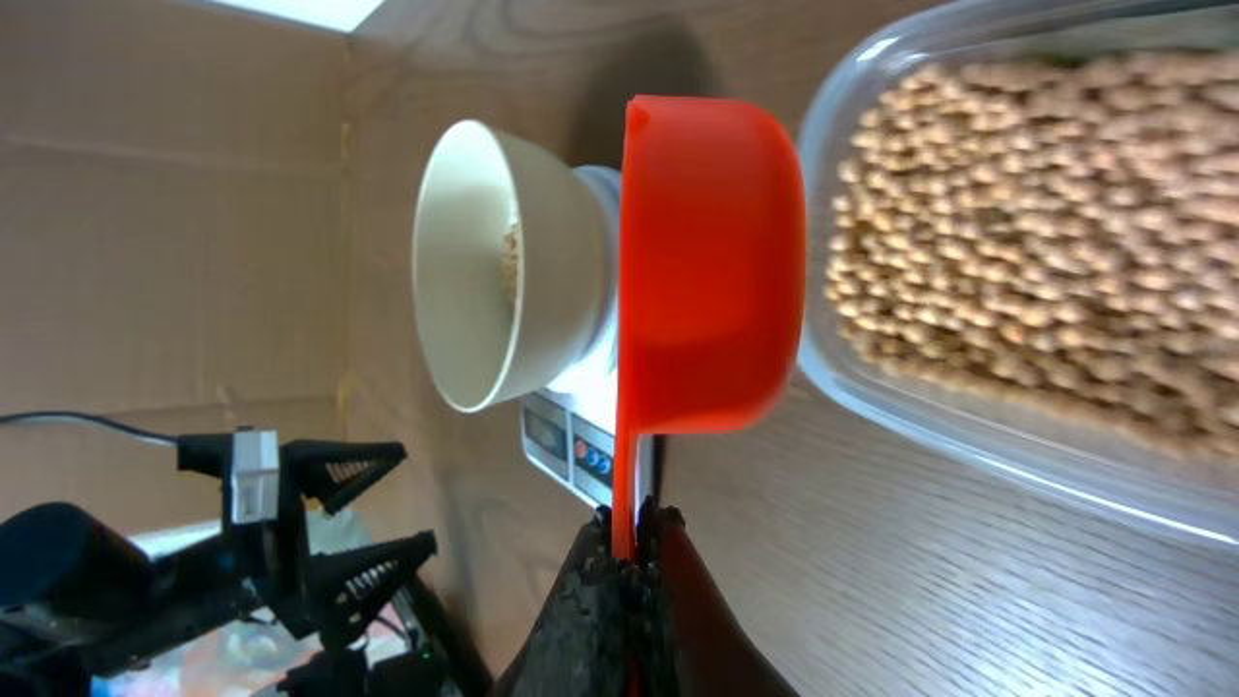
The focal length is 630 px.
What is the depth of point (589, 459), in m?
0.416
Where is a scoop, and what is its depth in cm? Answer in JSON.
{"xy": [707, 262], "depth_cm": 8.9}
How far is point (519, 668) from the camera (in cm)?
6.1
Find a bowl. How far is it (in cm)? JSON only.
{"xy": [484, 272], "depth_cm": 44.4}
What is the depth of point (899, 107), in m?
0.187
